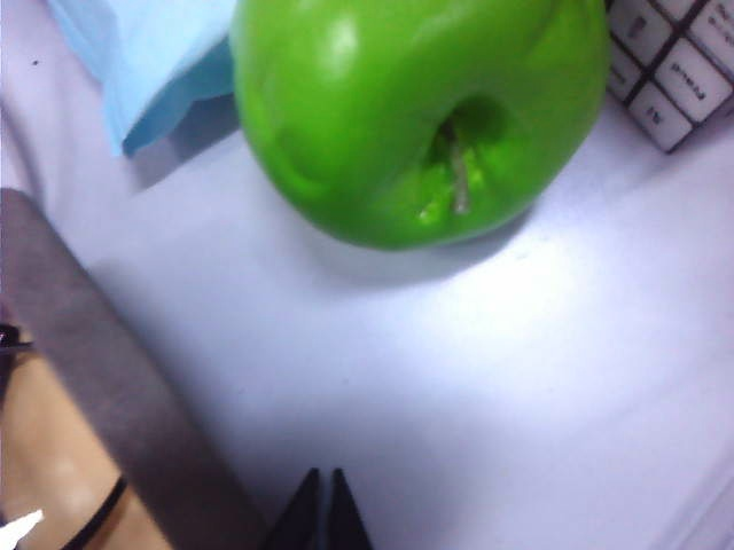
The estimated depth of the surface at (x=506, y=68) from the camera is 8.8 centimeters.
Measured from the camera, the green apple at pixel (x=424, y=116) is 9.1 centimeters away.
In the comparison between the surface at (x=598, y=416) and the surface at (x=228, y=196), the closer to the camera is the surface at (x=598, y=416).
The actual distance between the green apple at pixel (x=424, y=116) and the surface at (x=353, y=372) is close to 8.1 centimeters.
In the real scene, the surface at (x=228, y=196) and the surface at (x=434, y=353) are separated by 7.9 centimeters, point to point.
In the real scene, the surface at (x=673, y=280) and the surface at (x=678, y=441) are separated by 4.2 centimeters, point to point.
From where the picture was taken, the surface at (x=678, y=441) is about 13.3 centimeters away.
